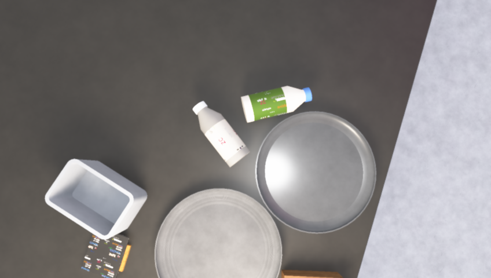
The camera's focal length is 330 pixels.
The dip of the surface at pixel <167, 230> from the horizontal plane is 22 degrees.
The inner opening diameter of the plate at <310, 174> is 26 cm.
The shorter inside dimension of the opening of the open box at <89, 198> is 8 cm.
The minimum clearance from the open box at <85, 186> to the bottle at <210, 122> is 18 cm.
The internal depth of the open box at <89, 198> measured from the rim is 9 cm.
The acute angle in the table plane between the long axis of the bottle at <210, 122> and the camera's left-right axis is 52 degrees.
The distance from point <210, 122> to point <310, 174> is 25 cm.
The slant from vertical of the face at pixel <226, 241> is 90 degrees.
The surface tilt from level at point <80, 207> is 90 degrees.
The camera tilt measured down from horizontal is 84 degrees.
